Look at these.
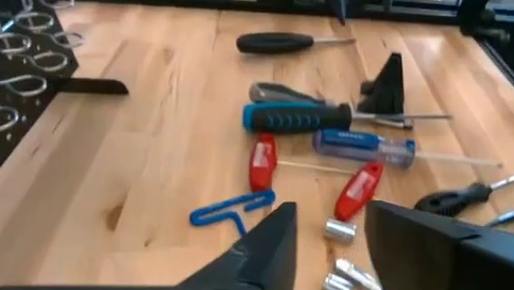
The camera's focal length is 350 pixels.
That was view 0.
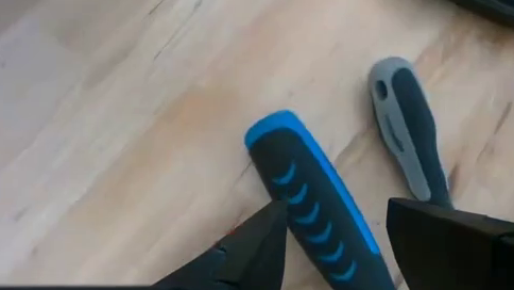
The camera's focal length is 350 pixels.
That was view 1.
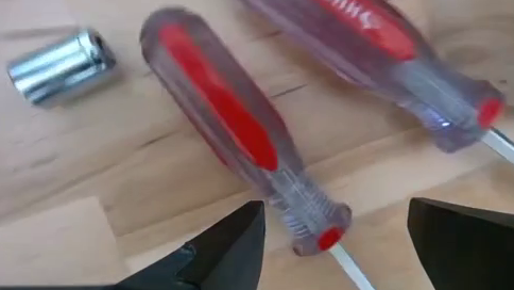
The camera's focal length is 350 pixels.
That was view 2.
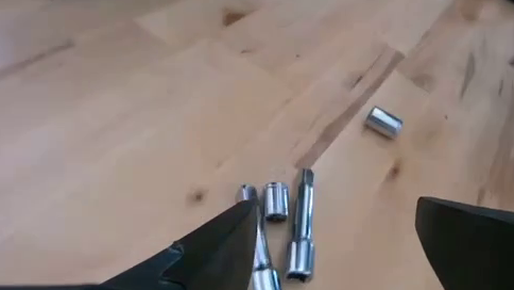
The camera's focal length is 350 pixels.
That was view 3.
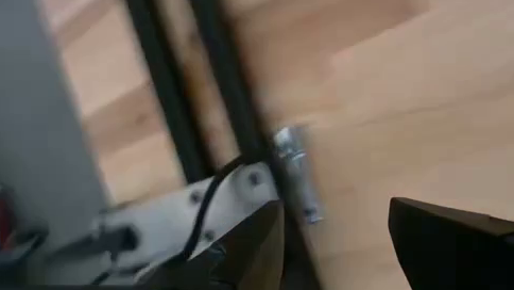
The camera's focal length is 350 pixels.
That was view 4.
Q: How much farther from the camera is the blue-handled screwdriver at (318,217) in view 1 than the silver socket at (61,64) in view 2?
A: 5.1 cm
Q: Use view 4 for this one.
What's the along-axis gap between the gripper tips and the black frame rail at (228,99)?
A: ~14.0 cm
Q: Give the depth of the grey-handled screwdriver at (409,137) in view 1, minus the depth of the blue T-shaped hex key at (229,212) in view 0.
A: -12.9 cm
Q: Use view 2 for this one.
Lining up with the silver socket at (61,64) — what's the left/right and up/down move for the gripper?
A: left 8.3 cm, up 4.6 cm
